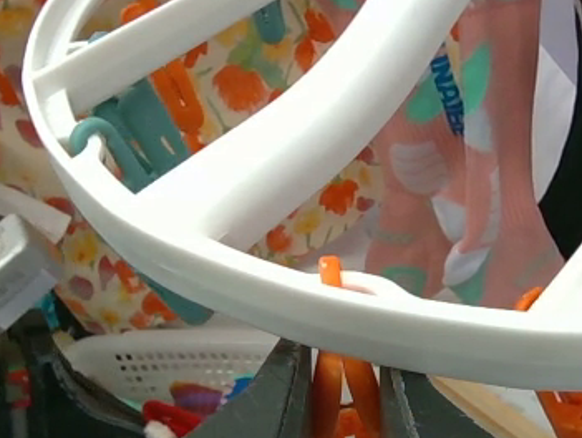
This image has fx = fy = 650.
Compute the norm of the vector from the spot at x=304, y=304 to the orange clip near x=344, y=427. Give it in inches. Digits only. Don't guess: give "skip" if it isn't shown. Answer: 1.2
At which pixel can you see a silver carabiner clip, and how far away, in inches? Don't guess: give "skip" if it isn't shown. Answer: skip
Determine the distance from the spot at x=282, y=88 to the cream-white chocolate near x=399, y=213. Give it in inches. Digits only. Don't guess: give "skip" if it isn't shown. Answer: skip
